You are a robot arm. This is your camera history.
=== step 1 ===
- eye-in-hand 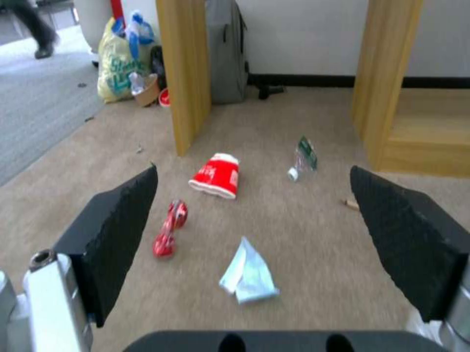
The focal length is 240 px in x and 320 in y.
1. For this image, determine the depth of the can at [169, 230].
The camera is separated from the can at [169, 230] by 573 mm.
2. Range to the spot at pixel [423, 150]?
Looking through the camera, the spot at pixel [423, 150] is about 686 mm away.
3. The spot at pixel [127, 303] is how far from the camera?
The camera sees the spot at pixel [127, 303] at a depth of 487 mm.
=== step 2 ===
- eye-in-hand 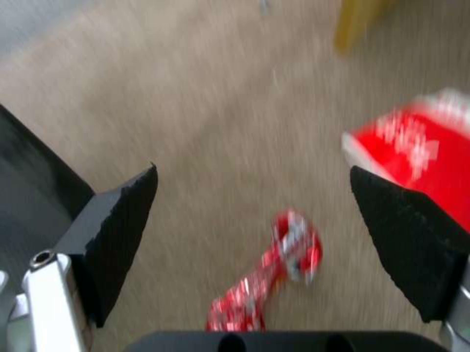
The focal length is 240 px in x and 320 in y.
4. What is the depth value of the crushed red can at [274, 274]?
The z-distance from the camera to the crushed red can at [274, 274] is 205 mm.
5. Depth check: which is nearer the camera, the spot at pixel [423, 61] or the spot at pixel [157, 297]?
In the comparison between the spot at pixel [423, 61] and the spot at pixel [157, 297], the closer to the camera is the spot at pixel [157, 297].
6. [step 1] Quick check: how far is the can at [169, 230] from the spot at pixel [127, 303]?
The spot at pixel [127, 303] lies at a distance from the can at [169, 230] of about 148 mm.
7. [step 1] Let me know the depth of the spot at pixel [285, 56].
The spot at pixel [285, 56] appears at a camera distance of 1257 mm.
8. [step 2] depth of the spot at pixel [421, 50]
The photo places the spot at pixel [421, 50] at a depth of 362 mm.
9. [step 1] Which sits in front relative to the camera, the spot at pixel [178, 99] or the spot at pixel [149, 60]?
Between the spot at pixel [178, 99] and the spot at pixel [149, 60], the one more in the foreground is the spot at pixel [178, 99].
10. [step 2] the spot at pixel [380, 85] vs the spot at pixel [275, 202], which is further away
Of the spot at pixel [380, 85] and the spot at pixel [275, 202], the more distant from the viewpoint is the spot at pixel [380, 85].
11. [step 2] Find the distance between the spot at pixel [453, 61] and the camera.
The spot at pixel [453, 61] appears at a camera distance of 342 mm.
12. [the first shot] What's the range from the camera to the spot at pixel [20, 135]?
The spot at pixel [20, 135] lies at roughly 1061 mm from the camera.
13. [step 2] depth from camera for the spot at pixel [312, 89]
Seen from the camera, the spot at pixel [312, 89] lies at a depth of 356 mm.
